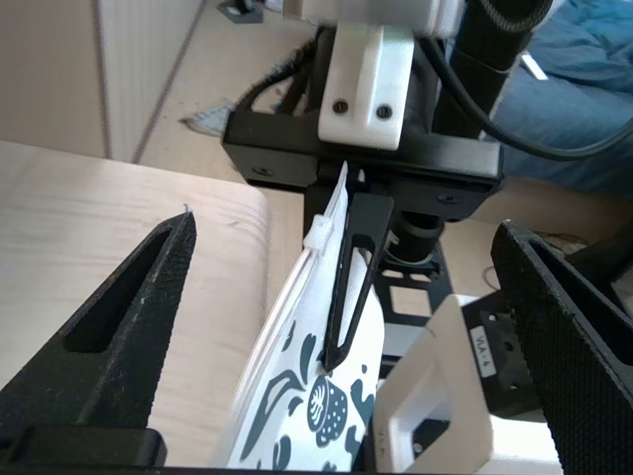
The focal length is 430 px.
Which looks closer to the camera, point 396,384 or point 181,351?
point 181,351

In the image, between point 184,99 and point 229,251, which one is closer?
point 229,251

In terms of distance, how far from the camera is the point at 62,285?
357mm

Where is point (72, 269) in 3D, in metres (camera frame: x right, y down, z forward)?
(-0.213, 0.028, 0.368)

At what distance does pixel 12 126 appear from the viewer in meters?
0.442

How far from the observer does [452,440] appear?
1.059ft

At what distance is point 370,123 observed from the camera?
169mm

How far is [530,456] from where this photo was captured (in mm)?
291

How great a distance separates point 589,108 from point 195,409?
5.442ft

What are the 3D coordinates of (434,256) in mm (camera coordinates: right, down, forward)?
(191, 32, 694)

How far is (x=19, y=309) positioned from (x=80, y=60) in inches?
9.25

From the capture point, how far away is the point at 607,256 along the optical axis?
0.999 feet

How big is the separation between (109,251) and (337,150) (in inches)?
11.53

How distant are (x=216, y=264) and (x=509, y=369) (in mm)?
266

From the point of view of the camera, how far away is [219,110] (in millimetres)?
2222

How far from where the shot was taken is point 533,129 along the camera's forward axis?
146.7 cm

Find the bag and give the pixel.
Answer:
(285, 395)
